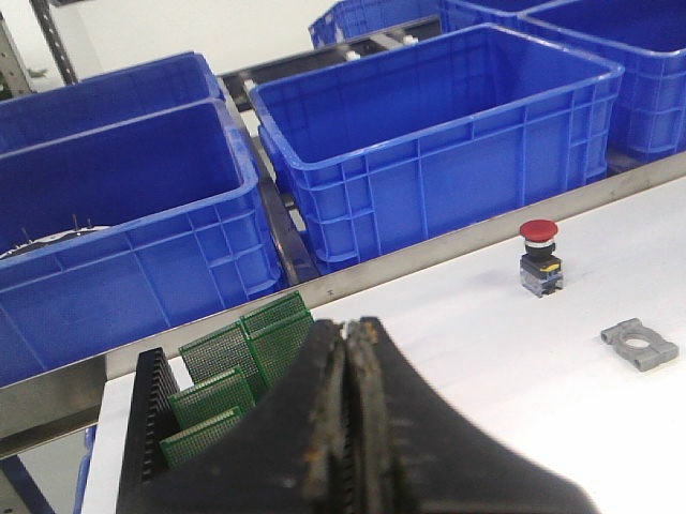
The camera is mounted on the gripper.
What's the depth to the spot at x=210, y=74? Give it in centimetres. The distance between the lens and the spot at x=210, y=74 is 94.1 centimetres.
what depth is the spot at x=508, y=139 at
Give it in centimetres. Seen from the camera, the spot at x=508, y=139 lies at a depth of 63.8 centimetres.
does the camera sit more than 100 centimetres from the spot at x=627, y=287 no
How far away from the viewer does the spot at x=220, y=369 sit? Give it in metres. The spot at x=220, y=369 lies at roughly 0.478 metres from the camera.
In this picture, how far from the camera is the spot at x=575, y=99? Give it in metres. The camera sees the spot at x=575, y=99 at a depth of 0.638 metres.
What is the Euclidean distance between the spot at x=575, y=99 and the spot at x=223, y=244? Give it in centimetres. The distance of the spot at x=575, y=99 from the spot at x=223, y=244 is about 45.1 centimetres.
